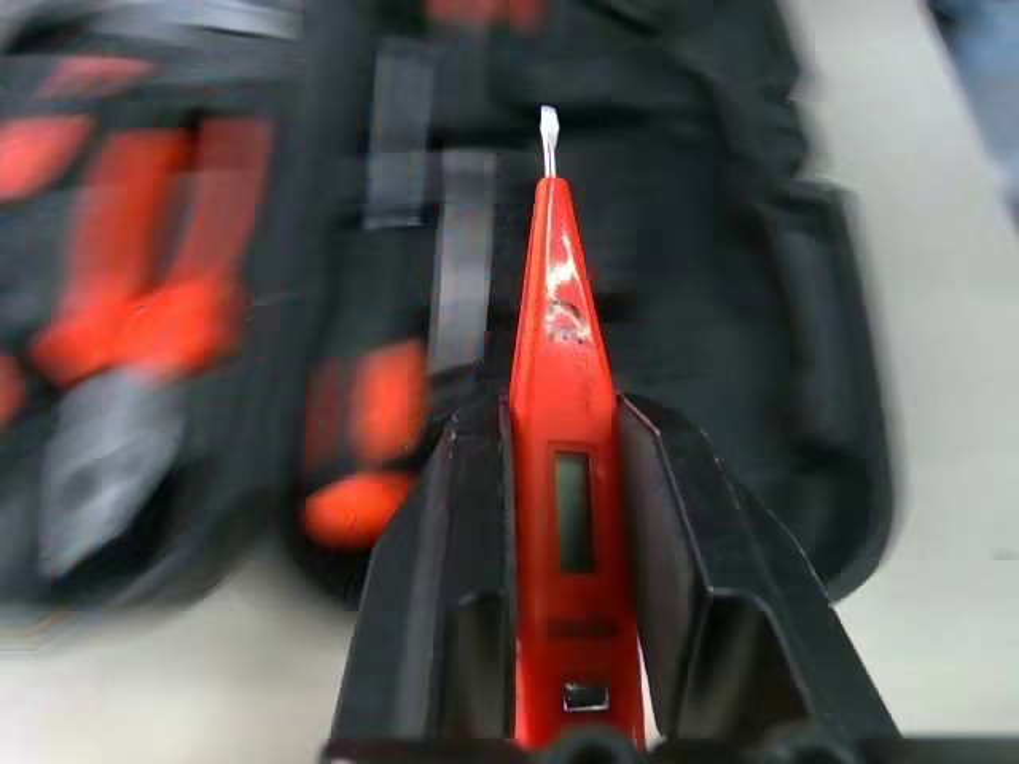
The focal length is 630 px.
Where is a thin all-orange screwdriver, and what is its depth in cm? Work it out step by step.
Pixel: (558, 463)
Edges: (513, 427), (617, 425)
Apparent size = sqrt((617 - 513)^2 + (427 - 425)^2) = 104 px
Real size ≈ 1.5 cm
Distance from the camera = focal length * real size / apparent size = 630 * 1.5 / 104 = 9.1 cm
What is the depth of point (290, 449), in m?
0.146
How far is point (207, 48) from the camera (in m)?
0.219
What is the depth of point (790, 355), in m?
0.153
